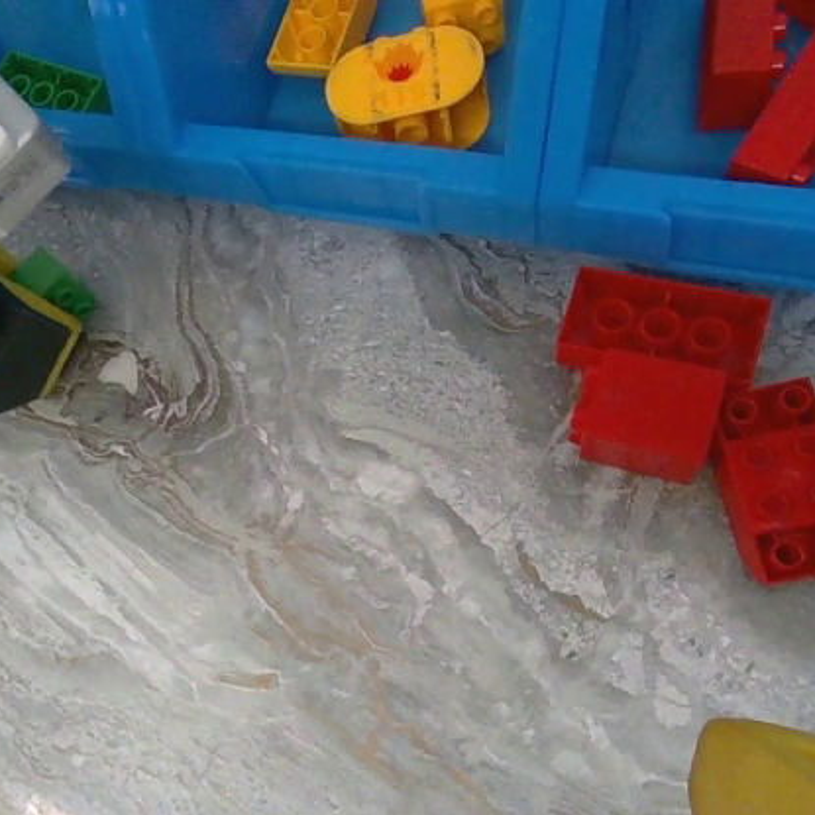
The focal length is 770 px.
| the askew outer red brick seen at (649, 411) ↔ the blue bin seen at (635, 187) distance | 2.8 in |
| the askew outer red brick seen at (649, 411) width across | 1.7 in |
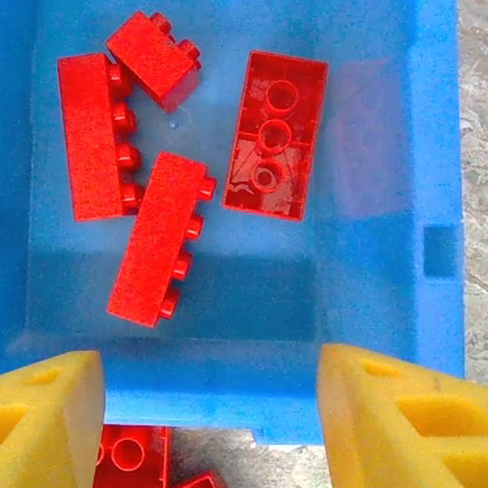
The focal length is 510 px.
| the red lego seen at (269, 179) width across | 1.3 in |
